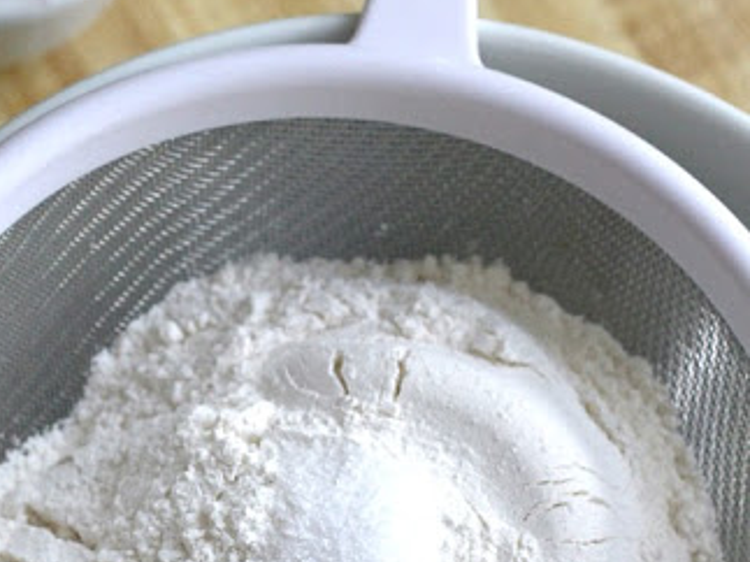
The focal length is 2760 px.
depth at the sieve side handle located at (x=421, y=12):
53.8 centimeters
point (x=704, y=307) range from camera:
53.6 centimeters
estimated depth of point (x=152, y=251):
57.5 centimeters
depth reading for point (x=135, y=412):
55.2 centimeters
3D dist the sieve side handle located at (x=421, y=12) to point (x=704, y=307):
7.9 centimeters
